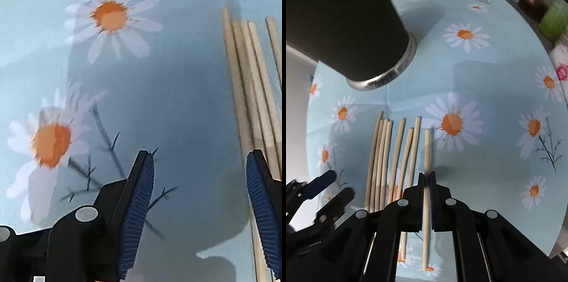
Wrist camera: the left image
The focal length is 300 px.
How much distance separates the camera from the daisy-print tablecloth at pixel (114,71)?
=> approximately 0.153 m
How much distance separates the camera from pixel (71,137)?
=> approximately 0.147 m
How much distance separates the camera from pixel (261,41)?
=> approximately 0.161 m
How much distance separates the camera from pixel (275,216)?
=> approximately 0.080 m
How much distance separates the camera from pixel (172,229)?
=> approximately 0.143 m
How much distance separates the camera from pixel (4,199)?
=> approximately 0.140 m
